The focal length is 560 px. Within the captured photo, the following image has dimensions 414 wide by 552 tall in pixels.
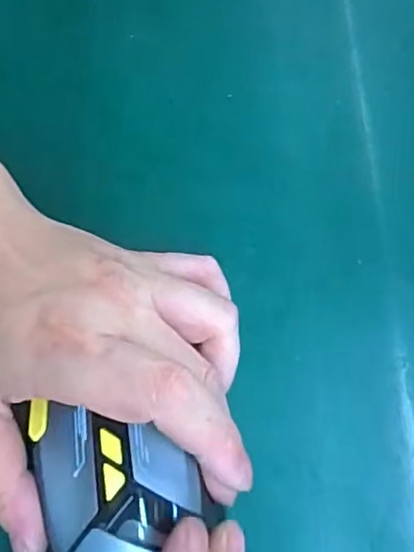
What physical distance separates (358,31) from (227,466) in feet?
0.770

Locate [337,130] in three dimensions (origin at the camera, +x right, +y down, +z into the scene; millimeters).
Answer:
(70, -78, 288)

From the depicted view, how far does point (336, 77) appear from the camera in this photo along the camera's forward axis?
0.959ft

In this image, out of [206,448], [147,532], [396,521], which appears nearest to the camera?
[206,448]

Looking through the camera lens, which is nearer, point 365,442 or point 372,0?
point 365,442

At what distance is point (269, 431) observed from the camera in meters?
0.264

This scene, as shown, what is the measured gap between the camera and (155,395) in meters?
0.197

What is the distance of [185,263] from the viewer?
0.832 ft

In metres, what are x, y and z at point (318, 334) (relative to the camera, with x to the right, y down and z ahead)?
(0.052, 0.025, 0.271)

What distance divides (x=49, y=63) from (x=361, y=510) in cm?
27.0

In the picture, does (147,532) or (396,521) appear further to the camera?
(396,521)

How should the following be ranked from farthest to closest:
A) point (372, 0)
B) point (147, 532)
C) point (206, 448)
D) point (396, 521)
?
point (372, 0), point (396, 521), point (147, 532), point (206, 448)

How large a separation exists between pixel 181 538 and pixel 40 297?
0.094 metres

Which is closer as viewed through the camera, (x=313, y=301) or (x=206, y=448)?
(x=206, y=448)

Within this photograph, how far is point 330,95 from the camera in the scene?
291 millimetres

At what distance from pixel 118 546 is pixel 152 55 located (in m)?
0.232

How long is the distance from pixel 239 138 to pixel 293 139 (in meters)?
0.029

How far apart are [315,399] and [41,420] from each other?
0.382 ft

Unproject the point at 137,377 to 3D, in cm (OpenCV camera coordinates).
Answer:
(-2.3, 3.2, 19.8)

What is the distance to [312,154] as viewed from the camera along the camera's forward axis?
28.7 cm

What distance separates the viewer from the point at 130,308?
0.221 m

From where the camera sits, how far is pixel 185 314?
23.4 centimetres

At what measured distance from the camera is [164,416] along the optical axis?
197 millimetres
